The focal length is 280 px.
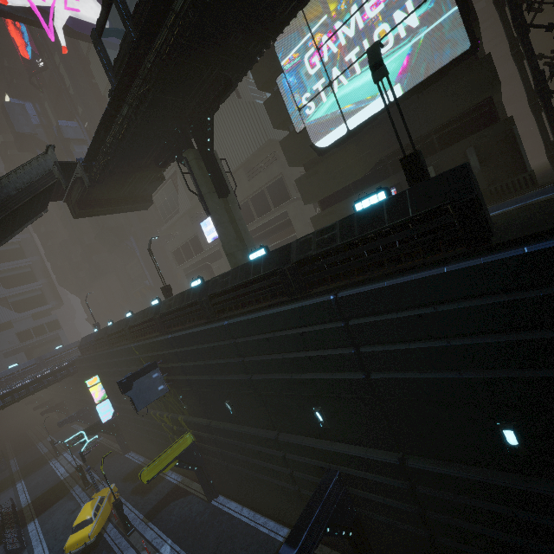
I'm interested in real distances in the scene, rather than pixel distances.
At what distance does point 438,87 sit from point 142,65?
14.2 m

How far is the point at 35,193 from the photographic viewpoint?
16219 millimetres

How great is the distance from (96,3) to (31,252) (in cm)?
5948

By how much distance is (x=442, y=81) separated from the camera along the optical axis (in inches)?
587

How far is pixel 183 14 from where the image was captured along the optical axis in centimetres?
1031

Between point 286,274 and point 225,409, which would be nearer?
point 286,274

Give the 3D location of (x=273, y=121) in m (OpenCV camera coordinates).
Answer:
(-0.28, -11.34, 20.22)

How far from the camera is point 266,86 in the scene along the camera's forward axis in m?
20.3

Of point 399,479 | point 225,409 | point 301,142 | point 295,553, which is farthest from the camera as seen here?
point 301,142

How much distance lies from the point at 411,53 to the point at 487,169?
7.02 meters

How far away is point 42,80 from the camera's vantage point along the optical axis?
50.4 metres

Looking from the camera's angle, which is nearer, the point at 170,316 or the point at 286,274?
the point at 286,274

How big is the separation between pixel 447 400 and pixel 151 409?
23.8 metres

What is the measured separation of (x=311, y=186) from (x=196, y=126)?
852 cm

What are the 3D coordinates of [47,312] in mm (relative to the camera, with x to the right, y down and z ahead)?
(-57611, 9005, 69438)

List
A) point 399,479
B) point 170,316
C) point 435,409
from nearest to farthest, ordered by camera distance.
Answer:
point 435,409 → point 399,479 → point 170,316

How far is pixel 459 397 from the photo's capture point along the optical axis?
7375mm

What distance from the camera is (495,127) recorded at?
13203 mm

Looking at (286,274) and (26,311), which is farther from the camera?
(26,311)

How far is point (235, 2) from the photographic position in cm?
1040

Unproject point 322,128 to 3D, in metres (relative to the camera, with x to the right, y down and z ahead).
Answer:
(2.94, -9.61, 17.92)

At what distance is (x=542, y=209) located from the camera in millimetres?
7770

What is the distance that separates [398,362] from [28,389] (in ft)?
135
